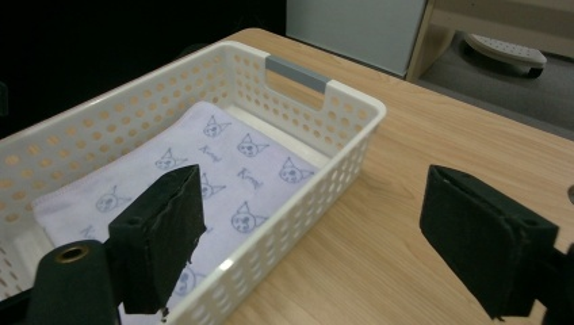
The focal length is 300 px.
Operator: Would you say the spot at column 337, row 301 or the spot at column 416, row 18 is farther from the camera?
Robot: The spot at column 416, row 18
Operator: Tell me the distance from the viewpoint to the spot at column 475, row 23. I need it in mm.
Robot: 1112 millimetres
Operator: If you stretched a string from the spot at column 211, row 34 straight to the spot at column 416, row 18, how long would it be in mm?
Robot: 836 millimetres
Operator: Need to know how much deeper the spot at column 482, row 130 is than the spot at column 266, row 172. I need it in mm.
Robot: 77 millimetres
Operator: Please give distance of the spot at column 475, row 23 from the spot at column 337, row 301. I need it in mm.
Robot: 1290 millimetres
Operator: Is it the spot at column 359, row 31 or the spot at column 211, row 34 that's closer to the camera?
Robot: The spot at column 211, row 34
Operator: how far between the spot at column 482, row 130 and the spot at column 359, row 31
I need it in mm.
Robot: 1152 millimetres
